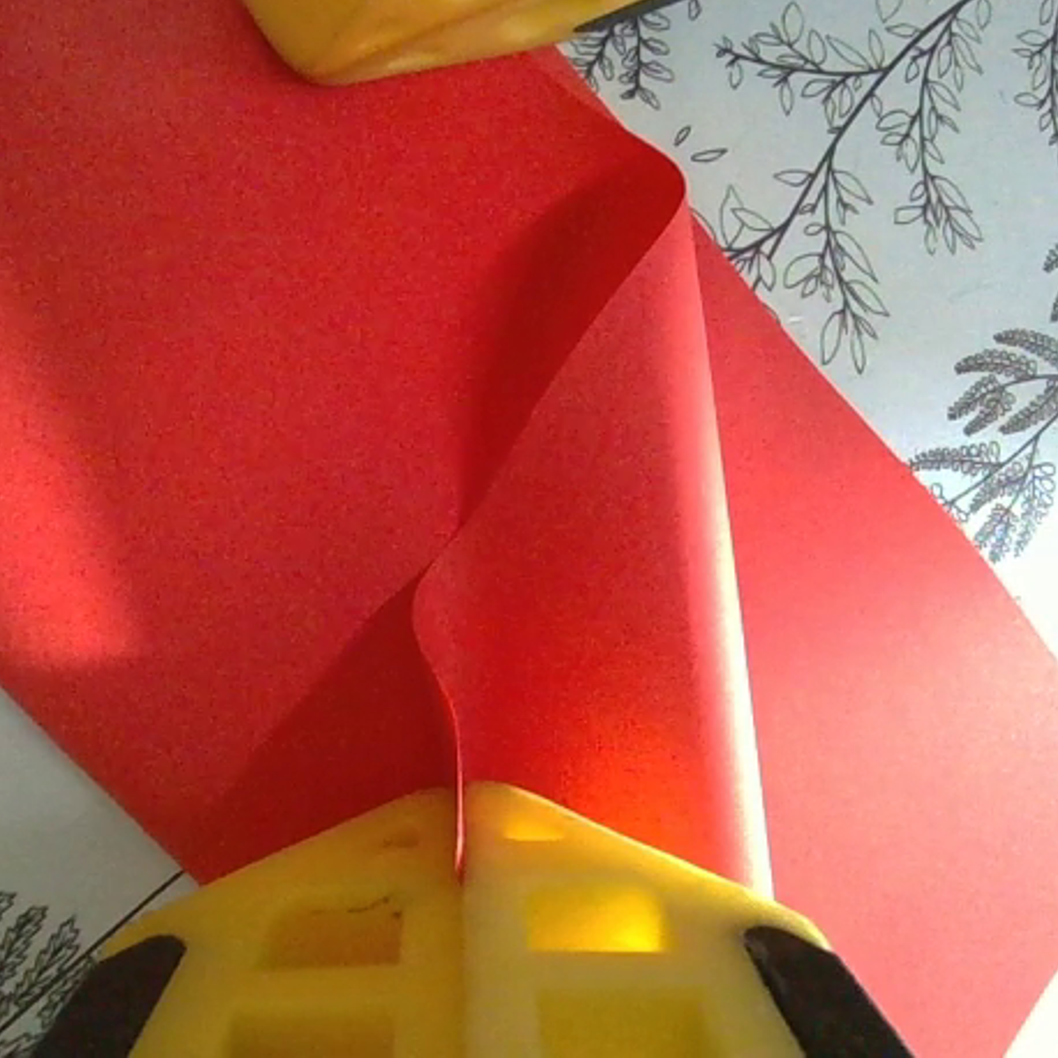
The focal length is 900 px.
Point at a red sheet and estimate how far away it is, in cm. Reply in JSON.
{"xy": [211, 375], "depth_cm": 9.6}
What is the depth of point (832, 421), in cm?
11.9
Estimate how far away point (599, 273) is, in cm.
11.0
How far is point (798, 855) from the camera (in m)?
0.107
